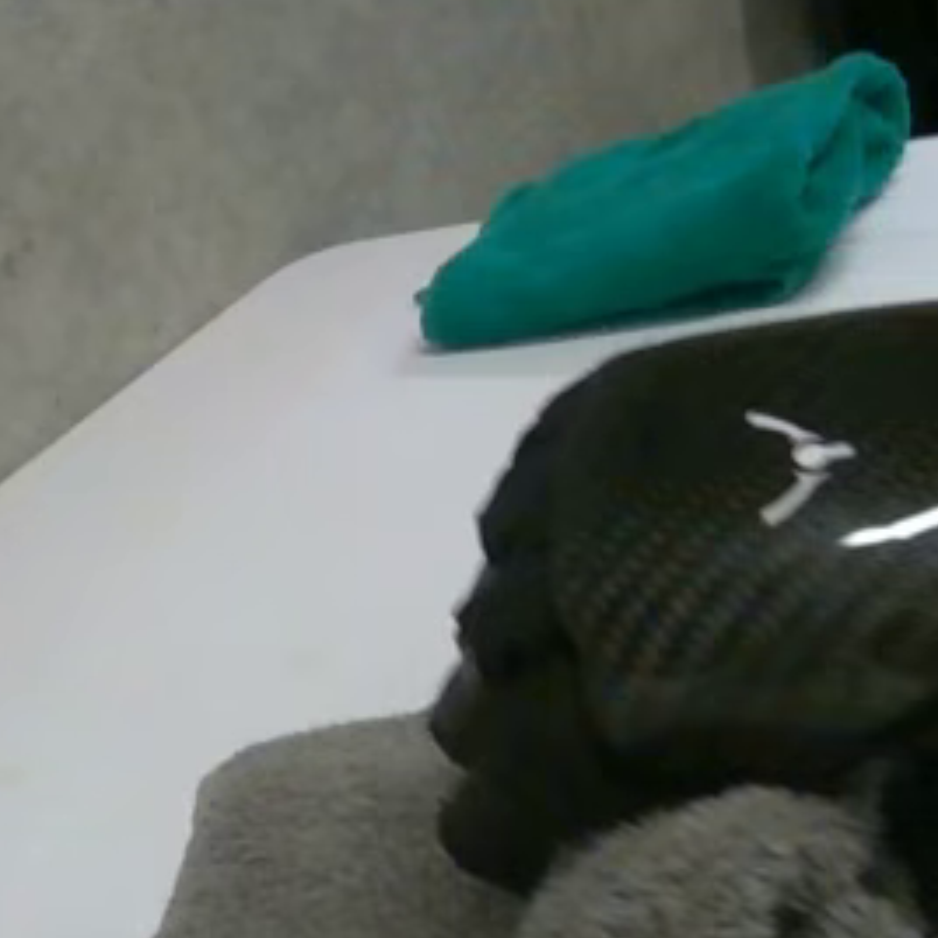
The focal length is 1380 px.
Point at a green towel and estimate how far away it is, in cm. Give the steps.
Location: (722, 208)
Opposite edges: (424, 325), (902, 144)
Span in pixels = sqrt((902 - 424)**2 + (325 - 144)**2) = 511 px
True span ~ 24.5 cm
Distance = focal length * true span / span in pixels = 1380 * 24.5 / 511 = 66.2 cm
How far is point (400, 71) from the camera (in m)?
1.14
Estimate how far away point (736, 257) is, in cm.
60.5
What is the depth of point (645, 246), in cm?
62.8
